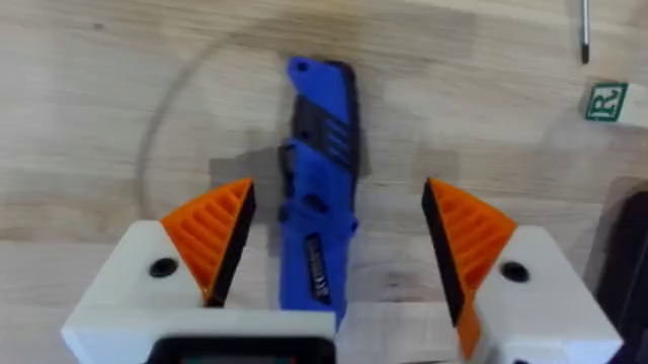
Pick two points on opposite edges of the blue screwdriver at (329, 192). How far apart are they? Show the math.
Real size ≈ 4.5 cm
Edge pixels: (284, 191), (354, 194)
Size in pixels = √((354 − 284)² + (194 − 191)²) = 70 px
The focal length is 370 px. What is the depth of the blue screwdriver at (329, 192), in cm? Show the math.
Distance = focal length × real size / size in pixels = 370 × 4.5 / 70 = 23.8 cm
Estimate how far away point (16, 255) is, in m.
0.244
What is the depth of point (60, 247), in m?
0.248
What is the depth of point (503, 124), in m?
0.293
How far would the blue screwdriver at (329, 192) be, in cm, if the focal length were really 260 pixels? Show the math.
Distance = focal length × real size / size in pixels = 260 × 4.5 / 70 = 16.7 cm
